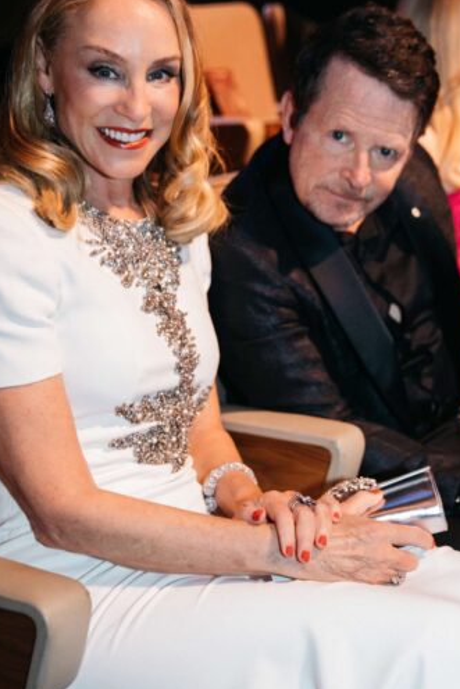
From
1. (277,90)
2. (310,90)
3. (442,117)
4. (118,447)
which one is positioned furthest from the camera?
(277,90)

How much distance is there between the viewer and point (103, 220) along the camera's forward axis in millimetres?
1819

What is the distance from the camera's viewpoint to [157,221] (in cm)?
193

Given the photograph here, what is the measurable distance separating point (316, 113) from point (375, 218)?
0.97ft

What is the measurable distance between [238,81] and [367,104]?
2.75 m

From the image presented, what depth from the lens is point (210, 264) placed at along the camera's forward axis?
2.08 metres

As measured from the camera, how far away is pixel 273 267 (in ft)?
7.08

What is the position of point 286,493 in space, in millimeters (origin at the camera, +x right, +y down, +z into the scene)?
(77, 202, 1771)

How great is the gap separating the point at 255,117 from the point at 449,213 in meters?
2.29

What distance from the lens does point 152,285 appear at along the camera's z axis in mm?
1849

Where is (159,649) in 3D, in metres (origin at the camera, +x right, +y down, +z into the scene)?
(-0.09, 0.37, 1.61)

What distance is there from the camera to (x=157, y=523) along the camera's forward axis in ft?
5.51

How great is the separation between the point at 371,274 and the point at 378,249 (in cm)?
6

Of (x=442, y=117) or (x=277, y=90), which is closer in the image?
(x=442, y=117)

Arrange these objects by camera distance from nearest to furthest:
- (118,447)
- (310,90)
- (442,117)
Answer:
(118,447) → (310,90) → (442,117)

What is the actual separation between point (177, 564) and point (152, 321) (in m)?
0.35

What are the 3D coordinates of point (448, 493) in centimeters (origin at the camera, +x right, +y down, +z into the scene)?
(35, 24, 209)

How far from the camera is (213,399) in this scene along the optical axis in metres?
2.02

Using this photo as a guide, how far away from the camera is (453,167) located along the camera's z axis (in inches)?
117

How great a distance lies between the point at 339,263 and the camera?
86.8 inches

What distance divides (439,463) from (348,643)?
64 centimetres

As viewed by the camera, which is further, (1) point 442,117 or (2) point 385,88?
(1) point 442,117

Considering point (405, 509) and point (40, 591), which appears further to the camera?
point (405, 509)
